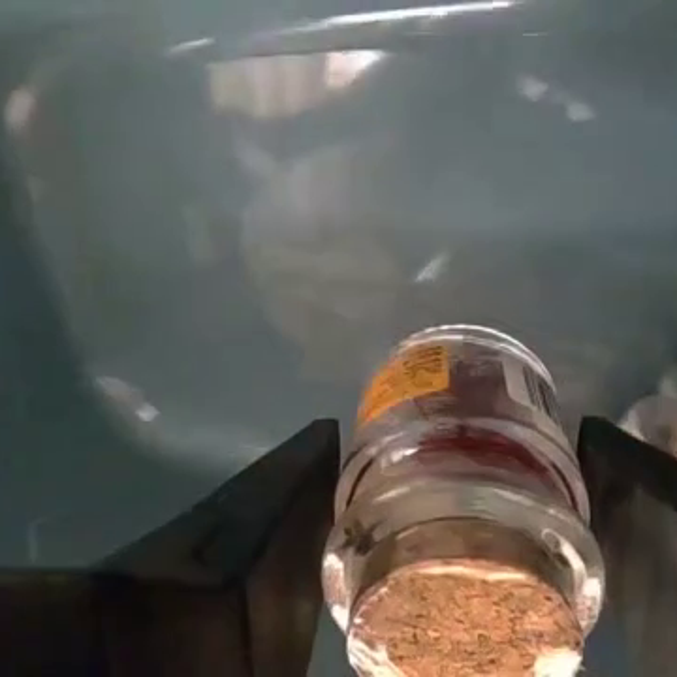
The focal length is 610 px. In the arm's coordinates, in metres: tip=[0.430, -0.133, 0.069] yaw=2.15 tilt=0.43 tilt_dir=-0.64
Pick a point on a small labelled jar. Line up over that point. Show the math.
Small labelled jar: pixel (463, 563)
Spot straight below the gripper: (545, 303)
Offset right in the image ≈ 0.013 m, after correcting for the viewing angle (in raw pixels, the point is left of the landing spot)
Offset up in the image ≈ 0.016 m, after correcting for the viewing angle (in raw pixels, the point is below the landing spot)
Image right, in the arm's axes = (cos(yaw), sin(yaw)) = (cos(2.15), sin(2.15)) = (-0.547, 0.837)
Image up, in the arm's axes = (-sin(yaw), cos(yaw)) = (-0.837, -0.547)
Move = offset right × image right + offset up × image up = 0.013 × (-0.547, 0.837) + 0.016 × (-0.837, -0.547) = (-0.021, 0.002) m
Goal = tip + move = (0.430, -0.133) + (-0.021, 0.002) = (0.409, -0.131) m
Distance to move = √((-0.021)² + 0.002²) = 0.021 m
Already lined up (within 0.02 m)? 0.021 ≥ 0.02, so no
